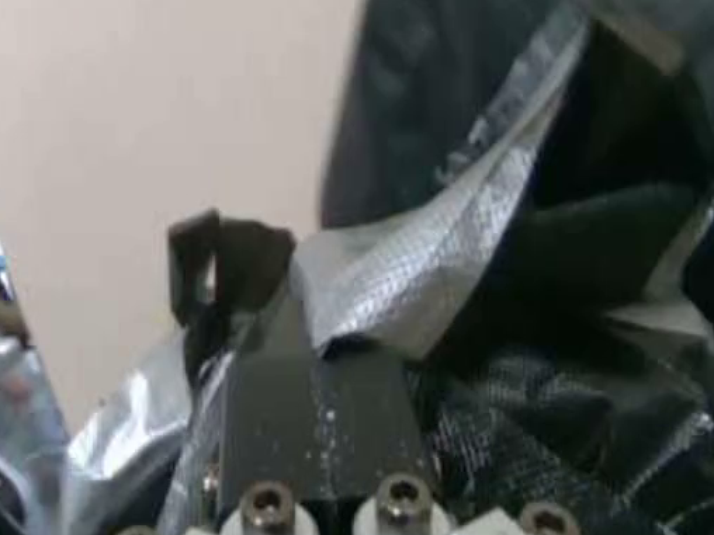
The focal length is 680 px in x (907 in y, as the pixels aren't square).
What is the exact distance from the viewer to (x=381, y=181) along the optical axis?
1.558 ft

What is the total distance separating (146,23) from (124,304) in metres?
0.22

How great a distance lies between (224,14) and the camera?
541mm

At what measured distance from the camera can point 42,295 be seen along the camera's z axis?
740 millimetres

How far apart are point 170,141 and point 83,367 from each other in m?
0.26

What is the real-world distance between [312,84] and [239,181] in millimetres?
97

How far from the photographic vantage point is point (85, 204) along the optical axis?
2.190 feet

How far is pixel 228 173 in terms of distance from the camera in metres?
0.58

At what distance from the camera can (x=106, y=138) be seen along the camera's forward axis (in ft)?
2.08

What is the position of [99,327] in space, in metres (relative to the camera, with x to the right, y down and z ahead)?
(-0.278, 0.049, 0.707)

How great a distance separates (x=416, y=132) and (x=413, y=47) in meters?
0.04

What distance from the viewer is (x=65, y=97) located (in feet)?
2.11

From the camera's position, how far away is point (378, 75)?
1.528 ft

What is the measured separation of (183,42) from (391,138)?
20.9 cm

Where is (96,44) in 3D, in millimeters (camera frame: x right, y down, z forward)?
(-242, -156, 608)

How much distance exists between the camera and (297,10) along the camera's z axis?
20.20 inches

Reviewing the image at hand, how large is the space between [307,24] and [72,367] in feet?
1.42

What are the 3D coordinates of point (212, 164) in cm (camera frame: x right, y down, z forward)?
(-12.6, -6.6, 58.2)
